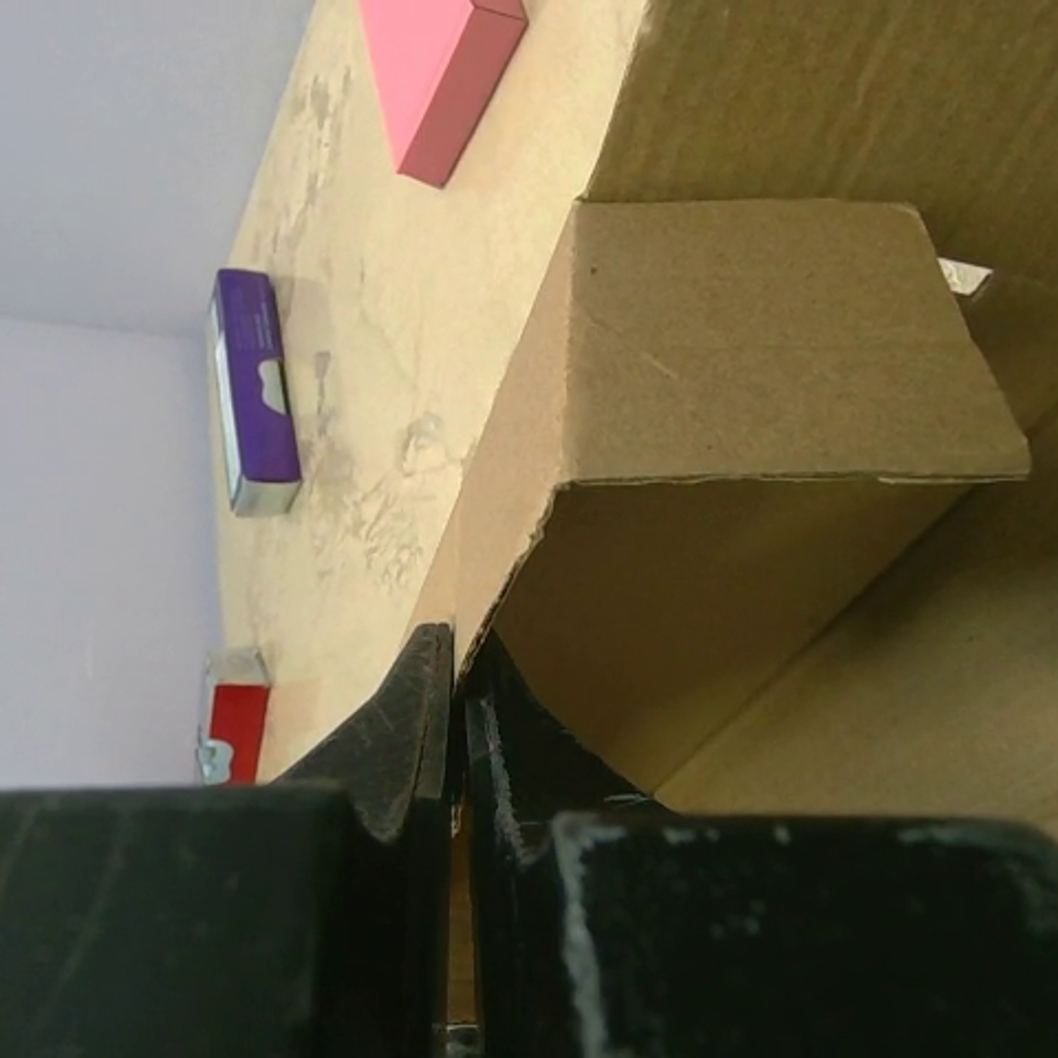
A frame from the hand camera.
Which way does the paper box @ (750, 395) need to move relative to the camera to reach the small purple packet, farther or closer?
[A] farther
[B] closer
A
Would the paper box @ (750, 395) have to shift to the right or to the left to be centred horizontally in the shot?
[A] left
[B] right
A
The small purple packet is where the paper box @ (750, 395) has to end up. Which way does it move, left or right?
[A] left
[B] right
A
